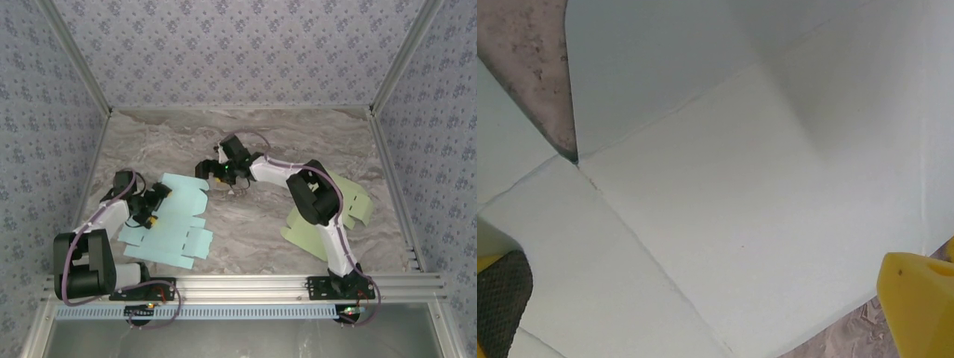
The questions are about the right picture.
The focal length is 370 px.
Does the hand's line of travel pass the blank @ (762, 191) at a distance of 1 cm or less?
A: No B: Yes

A

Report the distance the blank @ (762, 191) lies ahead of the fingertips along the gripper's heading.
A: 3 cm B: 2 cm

A

